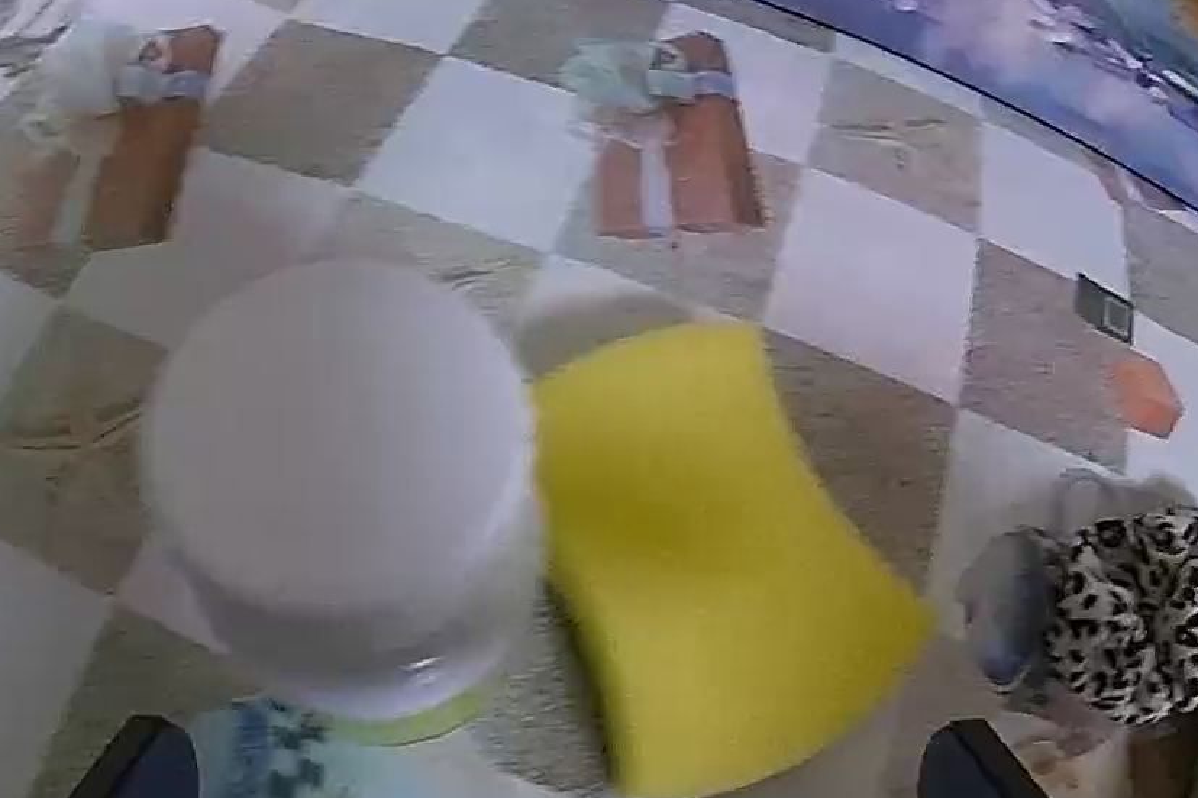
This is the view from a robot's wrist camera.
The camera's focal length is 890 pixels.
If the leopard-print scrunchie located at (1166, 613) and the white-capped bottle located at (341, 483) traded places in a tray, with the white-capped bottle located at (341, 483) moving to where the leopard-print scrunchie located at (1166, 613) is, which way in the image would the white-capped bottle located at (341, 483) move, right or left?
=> Right.
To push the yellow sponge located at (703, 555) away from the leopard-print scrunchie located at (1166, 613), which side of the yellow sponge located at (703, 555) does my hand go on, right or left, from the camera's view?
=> Right.
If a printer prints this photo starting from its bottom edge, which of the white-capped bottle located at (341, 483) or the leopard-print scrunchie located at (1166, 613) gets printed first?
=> The leopard-print scrunchie.
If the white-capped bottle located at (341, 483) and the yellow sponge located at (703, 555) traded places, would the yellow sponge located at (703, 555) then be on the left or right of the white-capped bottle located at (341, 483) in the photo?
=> Left.
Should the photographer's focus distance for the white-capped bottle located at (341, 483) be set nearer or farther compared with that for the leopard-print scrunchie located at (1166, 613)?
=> Nearer.
